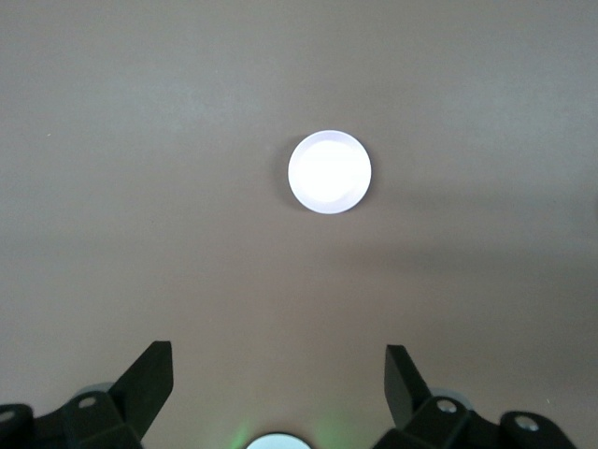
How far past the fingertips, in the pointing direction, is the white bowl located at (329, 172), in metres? About 0.41 m.
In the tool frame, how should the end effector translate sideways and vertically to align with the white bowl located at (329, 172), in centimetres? Right 5 cm and up 11 cm.
